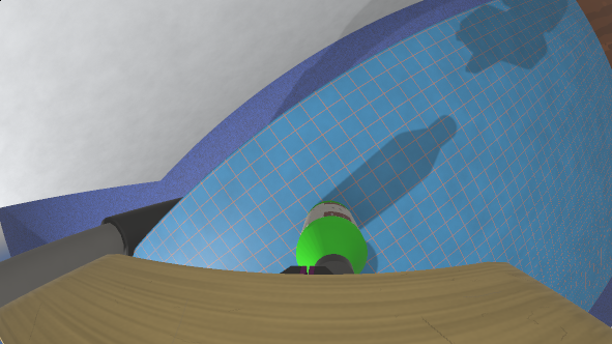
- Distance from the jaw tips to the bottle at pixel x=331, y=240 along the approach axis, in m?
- Around 0.081 meters forward.
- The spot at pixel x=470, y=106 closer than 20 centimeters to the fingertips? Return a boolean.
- false
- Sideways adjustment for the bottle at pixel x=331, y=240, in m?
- From here, 0.011 meters to the right.
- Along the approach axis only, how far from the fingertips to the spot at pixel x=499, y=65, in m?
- About 0.220 meters along the axis.
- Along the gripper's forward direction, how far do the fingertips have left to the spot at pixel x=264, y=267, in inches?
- 8.3 inches along the approach axis.
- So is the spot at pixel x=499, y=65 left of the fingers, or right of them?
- Right, as far as I can tell.
